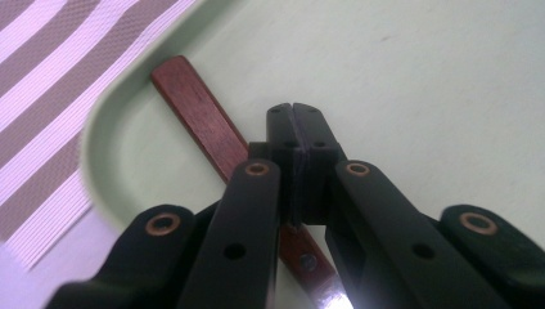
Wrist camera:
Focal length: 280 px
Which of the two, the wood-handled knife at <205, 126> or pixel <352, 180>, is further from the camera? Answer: The wood-handled knife at <205, 126>
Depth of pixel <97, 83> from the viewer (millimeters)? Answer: Approx. 114 mm
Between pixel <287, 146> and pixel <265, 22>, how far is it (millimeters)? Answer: Approx. 64 mm
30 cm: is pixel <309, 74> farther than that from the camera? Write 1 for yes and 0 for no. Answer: 0
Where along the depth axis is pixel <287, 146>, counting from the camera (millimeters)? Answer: Approx. 81 mm
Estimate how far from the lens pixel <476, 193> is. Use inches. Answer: Approx. 4.3 in
